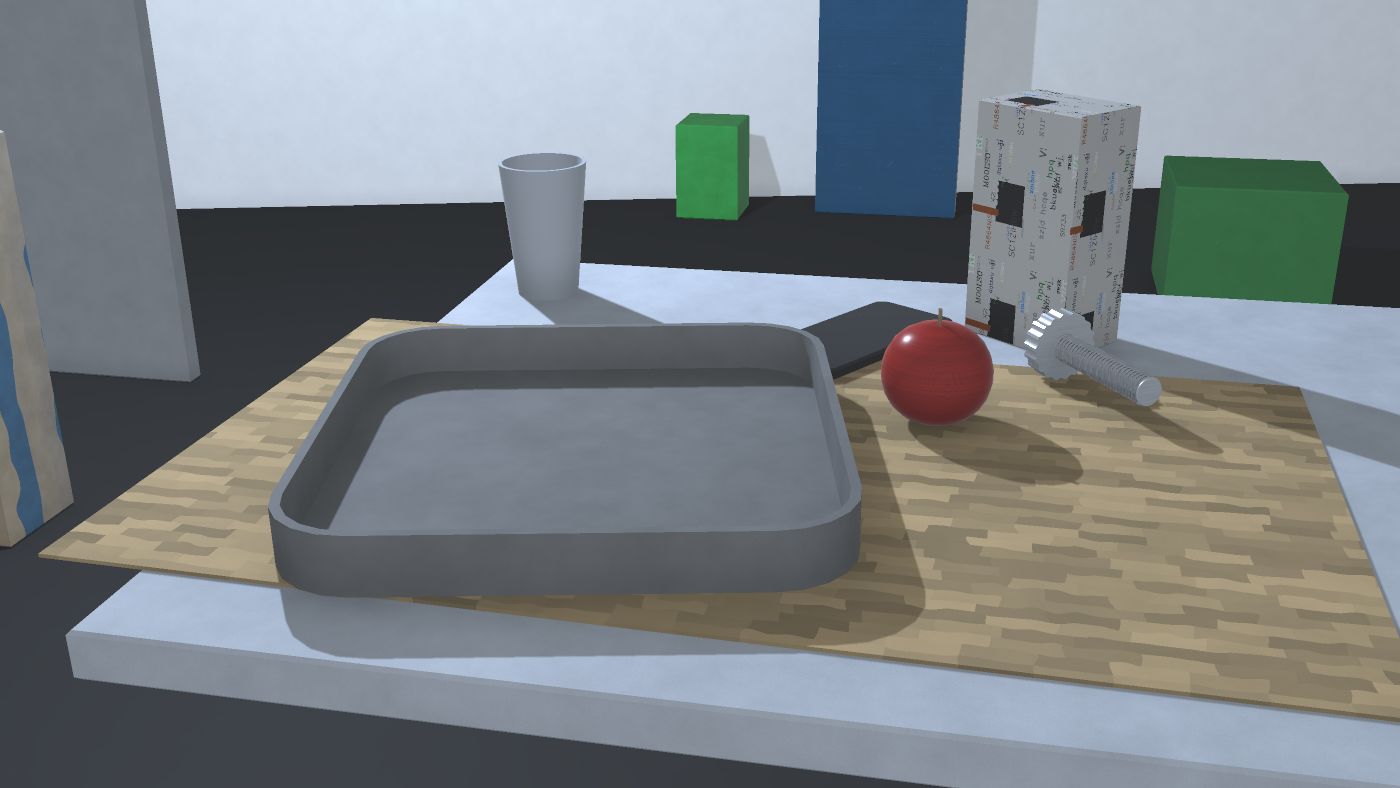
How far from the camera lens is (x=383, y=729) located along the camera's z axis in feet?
5.937

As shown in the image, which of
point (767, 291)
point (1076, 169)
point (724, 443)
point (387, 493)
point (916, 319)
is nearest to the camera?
point (387, 493)

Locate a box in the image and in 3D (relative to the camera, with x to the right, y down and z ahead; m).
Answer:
(1050, 212), at (0.245, -0.127, 1.000)

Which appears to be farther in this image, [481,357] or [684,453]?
[481,357]

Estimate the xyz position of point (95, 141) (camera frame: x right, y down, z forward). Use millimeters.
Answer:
(-1176, -491, 2787)

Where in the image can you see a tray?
(574, 465)

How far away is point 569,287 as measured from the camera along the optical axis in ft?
3.839

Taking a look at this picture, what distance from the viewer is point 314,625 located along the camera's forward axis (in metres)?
0.694

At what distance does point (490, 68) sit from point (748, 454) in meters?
3.529

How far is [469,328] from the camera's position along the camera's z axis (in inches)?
39.01

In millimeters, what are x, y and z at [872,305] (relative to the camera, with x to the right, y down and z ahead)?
(134, -69, 1114)

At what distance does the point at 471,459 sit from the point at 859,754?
33.9 centimetres

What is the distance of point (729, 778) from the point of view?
1711 mm

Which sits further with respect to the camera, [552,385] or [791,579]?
[552,385]

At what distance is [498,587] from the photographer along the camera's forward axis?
71.3cm

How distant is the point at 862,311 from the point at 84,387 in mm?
2290

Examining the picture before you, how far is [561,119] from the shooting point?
13.970ft

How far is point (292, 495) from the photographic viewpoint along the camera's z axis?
2.514 ft

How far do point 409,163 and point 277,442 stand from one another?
351.3 cm
